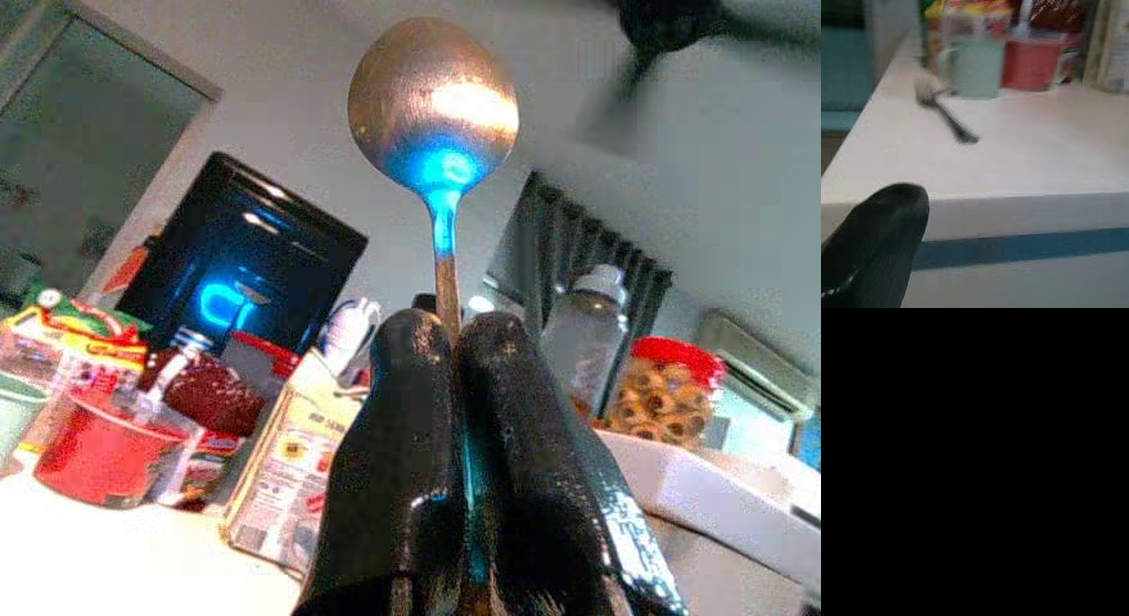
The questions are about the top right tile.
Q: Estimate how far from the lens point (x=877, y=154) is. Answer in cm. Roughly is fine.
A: 31 centimetres
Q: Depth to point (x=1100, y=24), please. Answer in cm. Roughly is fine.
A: 63 centimetres
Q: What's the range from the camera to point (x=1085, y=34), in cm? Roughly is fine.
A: 69 centimetres
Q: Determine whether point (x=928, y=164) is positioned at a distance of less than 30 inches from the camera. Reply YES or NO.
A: YES
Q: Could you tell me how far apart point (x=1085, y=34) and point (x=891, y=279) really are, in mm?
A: 714 millimetres
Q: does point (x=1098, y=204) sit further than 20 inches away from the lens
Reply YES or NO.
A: NO
